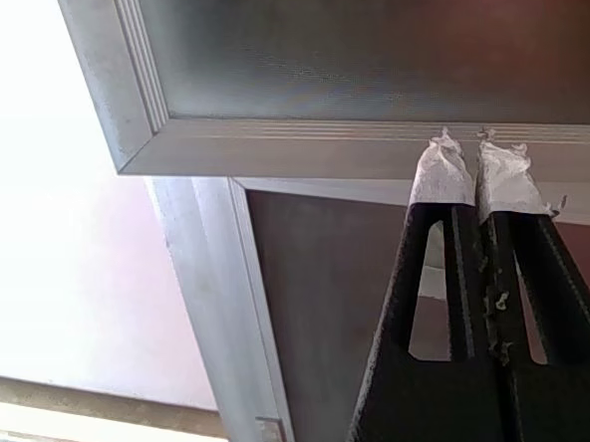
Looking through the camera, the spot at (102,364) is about 1089 millimeters away.
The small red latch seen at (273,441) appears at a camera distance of 646 millimeters.
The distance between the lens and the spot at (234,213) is 447 millimeters.
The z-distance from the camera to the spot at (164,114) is 283 millimeters.
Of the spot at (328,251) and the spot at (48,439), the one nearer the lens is the spot at (328,251).
